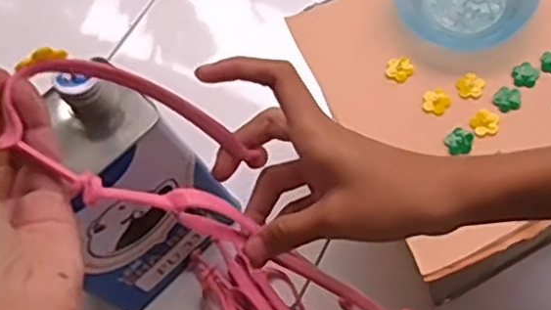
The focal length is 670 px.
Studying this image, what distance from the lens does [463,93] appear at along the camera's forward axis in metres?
0.54

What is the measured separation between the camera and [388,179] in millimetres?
315

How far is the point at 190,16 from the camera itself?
1.00m

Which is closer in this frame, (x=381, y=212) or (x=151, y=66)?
(x=381, y=212)

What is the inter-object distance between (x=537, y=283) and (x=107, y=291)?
439 millimetres

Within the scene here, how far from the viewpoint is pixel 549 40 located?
53.1 cm

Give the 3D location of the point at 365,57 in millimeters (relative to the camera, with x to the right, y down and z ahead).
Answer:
(79, -85, 578)

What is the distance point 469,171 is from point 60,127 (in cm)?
43.3

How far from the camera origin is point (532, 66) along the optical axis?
0.53 m

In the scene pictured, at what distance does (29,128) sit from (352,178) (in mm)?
146

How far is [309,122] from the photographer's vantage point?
0.33m

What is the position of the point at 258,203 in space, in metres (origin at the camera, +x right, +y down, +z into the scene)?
(-0.007, 0.026, 0.373)

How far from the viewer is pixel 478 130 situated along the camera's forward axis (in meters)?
0.53

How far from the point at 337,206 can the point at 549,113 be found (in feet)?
0.91

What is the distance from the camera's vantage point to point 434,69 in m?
0.56

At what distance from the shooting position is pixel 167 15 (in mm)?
1003

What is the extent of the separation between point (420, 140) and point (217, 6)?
52.8 centimetres

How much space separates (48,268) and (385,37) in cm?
35.6

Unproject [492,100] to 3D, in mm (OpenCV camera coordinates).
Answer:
(180, -45, 531)
